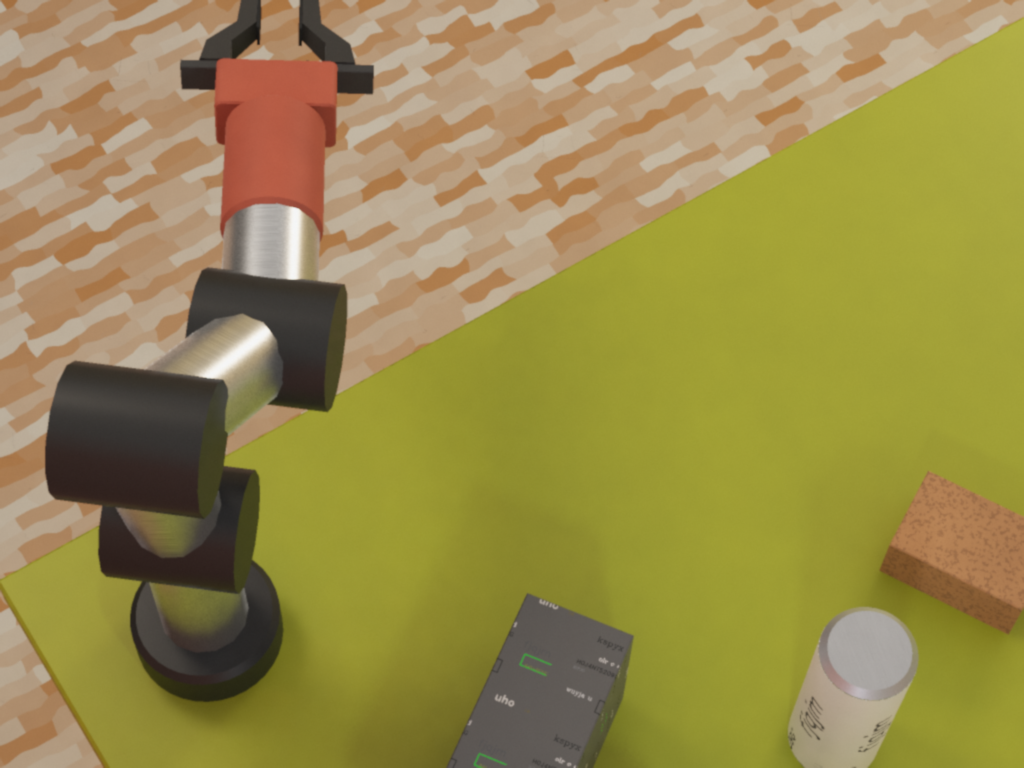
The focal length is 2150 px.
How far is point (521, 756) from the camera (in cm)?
114.8
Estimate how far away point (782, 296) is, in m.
1.406
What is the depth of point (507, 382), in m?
1.370
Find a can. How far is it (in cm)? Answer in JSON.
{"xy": [852, 689], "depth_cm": 113.1}
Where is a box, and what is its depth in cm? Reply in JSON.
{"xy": [961, 552], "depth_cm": 127.6}
